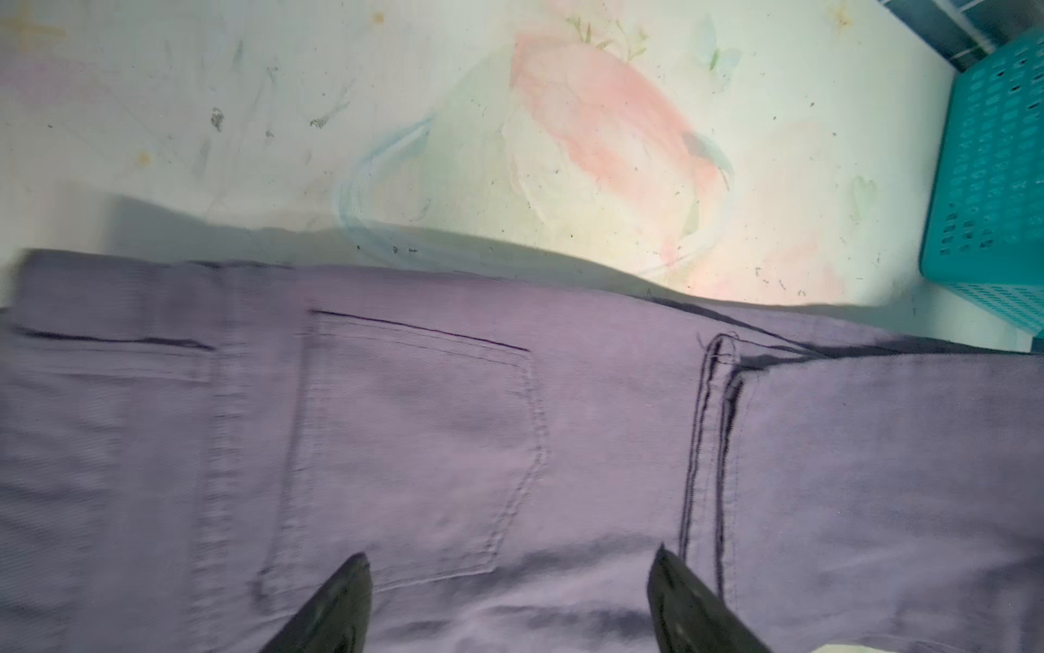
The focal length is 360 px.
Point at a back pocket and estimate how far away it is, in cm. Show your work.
Location: (418, 452)
Edges: (290, 458), (520, 503)
Size in the image = sqrt((520 - 290)^2 + (503 - 458)^2) = 234 px
Physical size ≈ 10.9 cm
Depth = focal length * physical size / size in the image = 360 * 10.9 / 234 = 16.8 cm
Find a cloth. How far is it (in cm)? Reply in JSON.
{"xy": [252, 423], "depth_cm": 14.7}
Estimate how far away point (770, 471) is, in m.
0.28
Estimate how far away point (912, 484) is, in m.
0.29
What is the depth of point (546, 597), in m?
0.20
